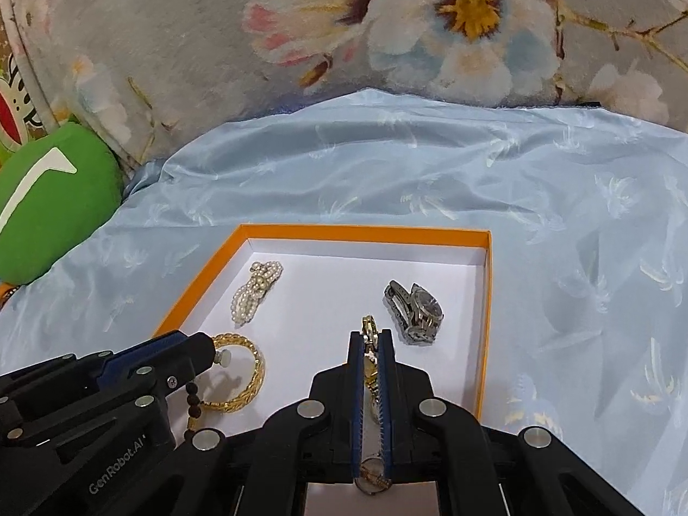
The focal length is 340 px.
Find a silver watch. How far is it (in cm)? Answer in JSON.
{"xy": [416, 310], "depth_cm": 19.6}
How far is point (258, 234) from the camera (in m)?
0.28
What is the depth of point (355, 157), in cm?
31.9
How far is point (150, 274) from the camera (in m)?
0.30
